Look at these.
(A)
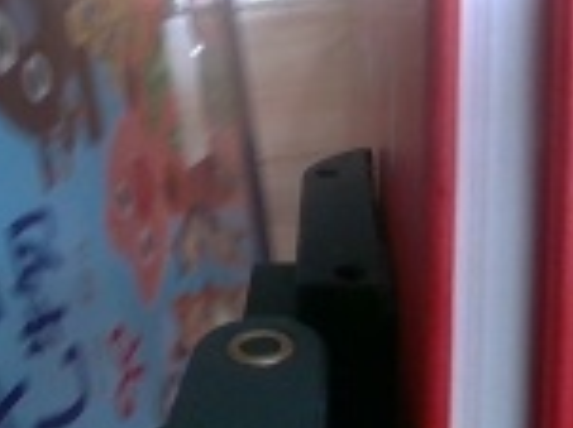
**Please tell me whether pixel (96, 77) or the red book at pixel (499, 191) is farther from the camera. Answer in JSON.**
{"result": "pixel (96, 77)"}

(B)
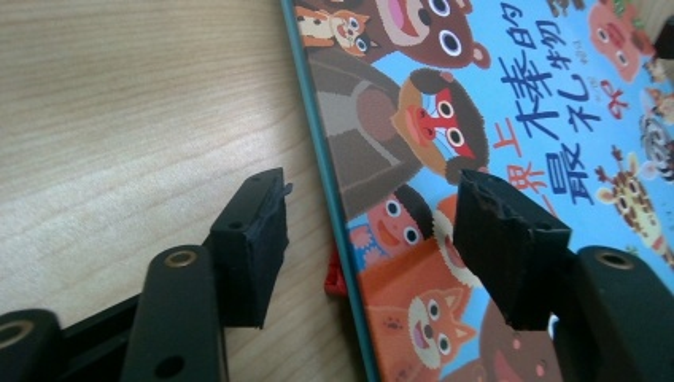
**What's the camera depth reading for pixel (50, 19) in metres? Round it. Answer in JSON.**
{"result_m": 0.10}

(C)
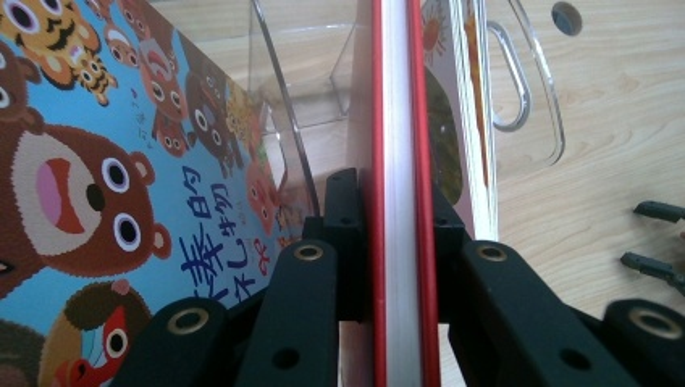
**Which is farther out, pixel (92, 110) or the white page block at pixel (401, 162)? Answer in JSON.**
{"result": "pixel (92, 110)"}

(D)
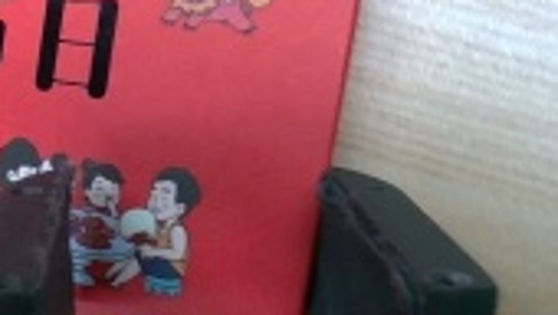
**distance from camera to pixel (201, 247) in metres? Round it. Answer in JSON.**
{"result_m": 0.10}

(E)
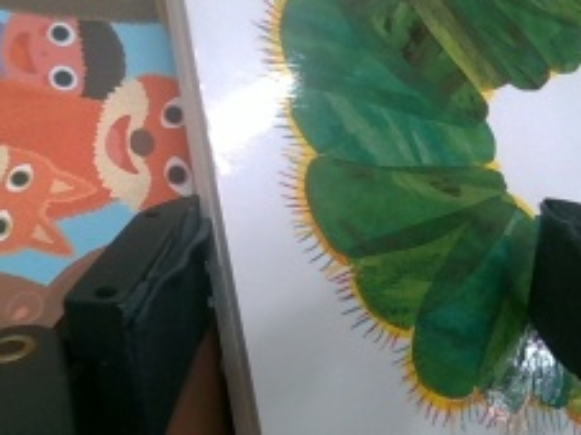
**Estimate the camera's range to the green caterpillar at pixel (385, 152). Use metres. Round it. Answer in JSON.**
{"result_m": 0.09}

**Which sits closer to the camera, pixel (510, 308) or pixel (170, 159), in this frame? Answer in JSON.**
{"result": "pixel (510, 308)"}

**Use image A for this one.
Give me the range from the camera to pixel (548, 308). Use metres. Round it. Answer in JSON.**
{"result_m": 0.07}

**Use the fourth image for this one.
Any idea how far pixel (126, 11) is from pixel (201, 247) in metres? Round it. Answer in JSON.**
{"result_m": 0.03}

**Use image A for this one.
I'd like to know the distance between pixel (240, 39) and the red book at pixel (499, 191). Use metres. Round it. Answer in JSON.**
{"result_m": 0.24}

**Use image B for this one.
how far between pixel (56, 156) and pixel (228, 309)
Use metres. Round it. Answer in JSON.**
{"result_m": 0.06}

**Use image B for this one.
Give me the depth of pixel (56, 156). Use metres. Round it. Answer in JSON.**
{"result_m": 0.09}

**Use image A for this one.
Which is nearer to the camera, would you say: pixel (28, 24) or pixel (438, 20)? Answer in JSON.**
{"result": "pixel (438, 20)"}

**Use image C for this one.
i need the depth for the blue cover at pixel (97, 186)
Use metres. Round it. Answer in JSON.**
{"result_m": 0.10}

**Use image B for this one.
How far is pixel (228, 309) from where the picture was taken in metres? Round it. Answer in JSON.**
{"result_m": 0.07}

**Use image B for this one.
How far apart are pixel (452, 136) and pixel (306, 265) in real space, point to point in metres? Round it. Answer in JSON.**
{"result_m": 0.06}

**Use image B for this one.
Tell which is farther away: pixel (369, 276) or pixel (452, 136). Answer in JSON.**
{"result": "pixel (452, 136)"}

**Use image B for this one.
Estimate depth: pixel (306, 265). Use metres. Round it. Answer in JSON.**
{"result_m": 0.11}

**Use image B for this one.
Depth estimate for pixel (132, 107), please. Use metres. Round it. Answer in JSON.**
{"result_m": 0.10}

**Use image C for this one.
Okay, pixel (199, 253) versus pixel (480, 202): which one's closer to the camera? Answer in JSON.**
{"result": "pixel (199, 253)"}

